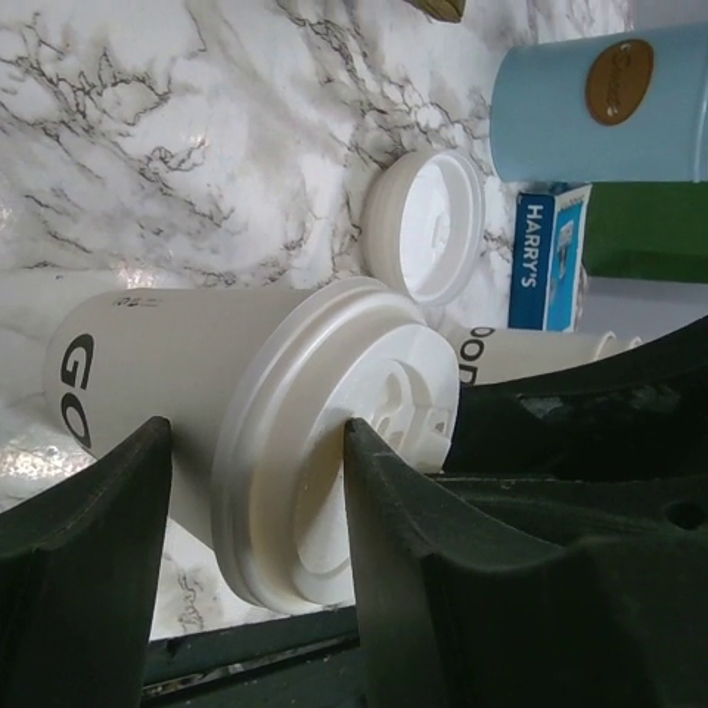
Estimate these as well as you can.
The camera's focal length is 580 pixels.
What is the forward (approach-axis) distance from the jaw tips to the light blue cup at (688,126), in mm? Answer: 272 millimetres.
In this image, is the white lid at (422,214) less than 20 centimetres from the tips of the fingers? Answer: No.
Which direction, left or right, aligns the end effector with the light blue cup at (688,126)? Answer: Right.
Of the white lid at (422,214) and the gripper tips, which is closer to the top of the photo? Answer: The white lid at (422,214).
